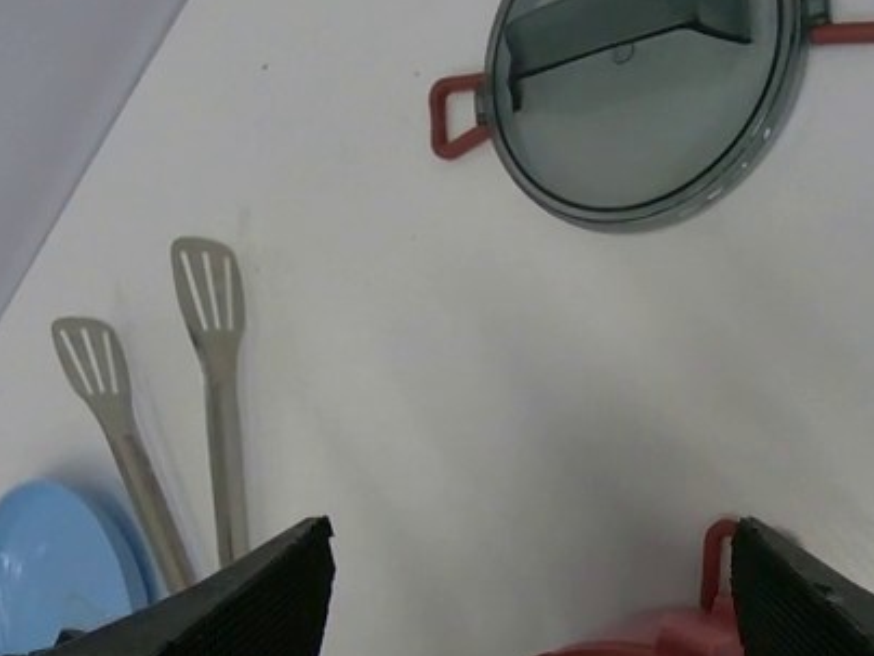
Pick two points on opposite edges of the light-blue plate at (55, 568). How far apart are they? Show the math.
Physical span ≈ 10.2 cm
Edges: (9, 492), (64, 629)
Apparent span = √((64 - 9)² + (629 - 492)²) = 148 px
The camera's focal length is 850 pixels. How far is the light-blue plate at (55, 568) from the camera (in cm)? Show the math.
Distance from the camera = focal length × physical span / apparent span = 850 × 10.2 / 148 = 58.6 cm
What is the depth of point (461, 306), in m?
0.409
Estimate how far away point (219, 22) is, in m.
0.503
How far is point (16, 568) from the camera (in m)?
0.604
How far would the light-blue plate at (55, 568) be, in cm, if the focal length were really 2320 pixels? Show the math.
Distance from the camera = focal length × physical span / apparent span = 2320 × 10.2 / 148 = 159.9 cm
